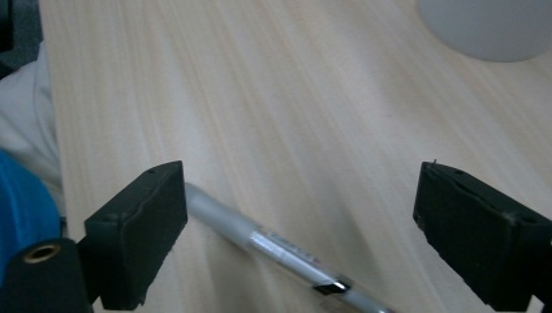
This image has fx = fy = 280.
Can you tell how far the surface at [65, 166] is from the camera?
about 5.5 inches
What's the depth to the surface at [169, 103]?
about 6.0 inches
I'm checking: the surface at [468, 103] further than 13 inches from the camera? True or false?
false
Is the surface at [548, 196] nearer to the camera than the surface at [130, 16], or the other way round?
the surface at [548, 196]
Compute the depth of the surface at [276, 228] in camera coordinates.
about 4.9 inches
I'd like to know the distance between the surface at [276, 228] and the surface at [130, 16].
about 6.3 inches
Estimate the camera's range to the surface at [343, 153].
about 5.4 inches
